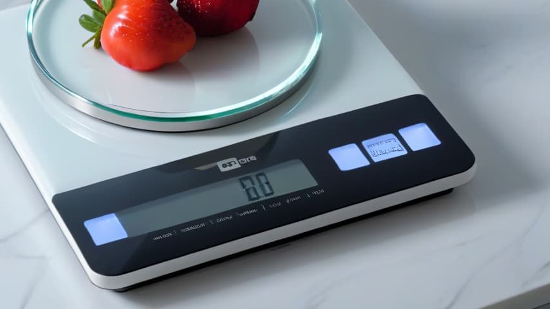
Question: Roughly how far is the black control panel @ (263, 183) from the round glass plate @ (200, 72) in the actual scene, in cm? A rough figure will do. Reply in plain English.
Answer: The black control panel @ (263, 183) and the round glass plate @ (200, 72) are 7 cm apart.

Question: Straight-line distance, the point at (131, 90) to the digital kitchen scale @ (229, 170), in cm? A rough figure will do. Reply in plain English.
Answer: The distance of the point at (131, 90) from the digital kitchen scale @ (229, 170) is about 6 cm.

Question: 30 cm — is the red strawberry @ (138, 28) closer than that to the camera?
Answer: no

